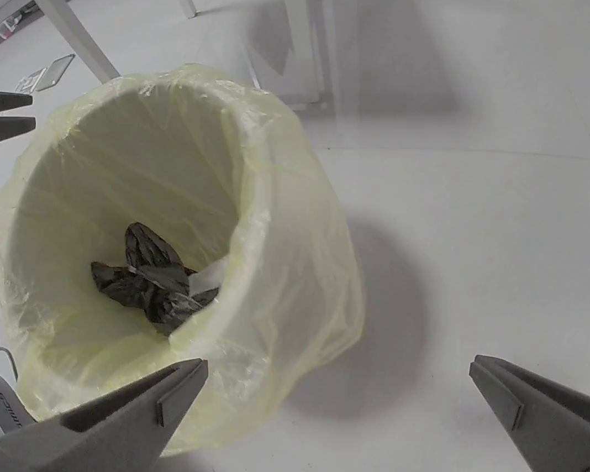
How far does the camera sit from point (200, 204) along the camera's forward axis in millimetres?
282

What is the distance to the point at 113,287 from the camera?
249 millimetres

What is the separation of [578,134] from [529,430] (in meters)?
0.576

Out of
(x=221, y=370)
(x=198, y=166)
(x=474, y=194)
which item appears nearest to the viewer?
(x=221, y=370)

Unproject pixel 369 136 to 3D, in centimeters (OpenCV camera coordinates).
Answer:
(11.2, -15.2, 41.2)

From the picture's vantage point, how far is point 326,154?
1.369 feet

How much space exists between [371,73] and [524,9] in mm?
531

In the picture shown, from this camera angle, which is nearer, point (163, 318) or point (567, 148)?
point (163, 318)

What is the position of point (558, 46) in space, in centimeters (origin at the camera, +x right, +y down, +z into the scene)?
(59.6, -43.8, 40.6)

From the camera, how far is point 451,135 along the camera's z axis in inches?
15.25

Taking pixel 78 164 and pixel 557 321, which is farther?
pixel 557 321

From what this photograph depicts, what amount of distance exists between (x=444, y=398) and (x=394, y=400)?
2.48 inches

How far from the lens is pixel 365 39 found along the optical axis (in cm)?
48.4

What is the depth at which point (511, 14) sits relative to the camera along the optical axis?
0.456 meters

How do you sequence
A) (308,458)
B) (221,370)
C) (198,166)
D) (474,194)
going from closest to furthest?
(221,370) < (198,166) < (308,458) < (474,194)

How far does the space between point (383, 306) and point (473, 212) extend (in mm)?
182

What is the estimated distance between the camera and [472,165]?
1.202ft

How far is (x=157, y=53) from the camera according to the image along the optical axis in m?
0.595

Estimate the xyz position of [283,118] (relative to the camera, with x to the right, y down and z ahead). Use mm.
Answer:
(-8, -66, 156)

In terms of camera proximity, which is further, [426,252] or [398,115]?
[398,115]

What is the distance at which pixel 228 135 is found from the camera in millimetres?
186

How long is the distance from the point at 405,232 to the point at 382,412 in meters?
0.228

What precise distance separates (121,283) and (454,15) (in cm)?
77.8
